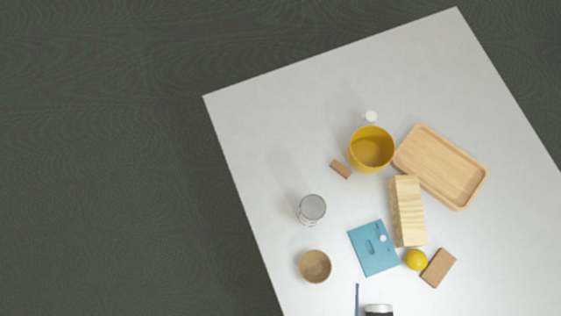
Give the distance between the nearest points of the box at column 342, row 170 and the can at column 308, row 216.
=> ~108 millimeters.
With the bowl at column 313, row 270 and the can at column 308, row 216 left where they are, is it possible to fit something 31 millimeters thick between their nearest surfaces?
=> Yes.
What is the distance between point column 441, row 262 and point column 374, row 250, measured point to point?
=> ~168 millimeters.
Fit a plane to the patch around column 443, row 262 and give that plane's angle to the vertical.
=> ~90°.
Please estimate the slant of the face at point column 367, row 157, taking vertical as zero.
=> ~90°.
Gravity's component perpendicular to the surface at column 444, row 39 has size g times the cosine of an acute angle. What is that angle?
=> ~0°.
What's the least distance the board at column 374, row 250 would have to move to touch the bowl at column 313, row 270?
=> ~77 millimeters.
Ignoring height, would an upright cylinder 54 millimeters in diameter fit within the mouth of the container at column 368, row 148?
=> Yes.
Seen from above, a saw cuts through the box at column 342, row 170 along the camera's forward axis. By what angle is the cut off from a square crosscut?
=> ~40°.
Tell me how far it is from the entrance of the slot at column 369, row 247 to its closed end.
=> ~11 millimeters.
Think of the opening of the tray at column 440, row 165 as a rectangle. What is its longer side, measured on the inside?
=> ~222 millimeters.
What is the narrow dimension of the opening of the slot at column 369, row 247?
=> ~17 millimeters.
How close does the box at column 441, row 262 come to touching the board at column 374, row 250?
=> ~53 millimeters.
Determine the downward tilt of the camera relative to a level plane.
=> ~73°.
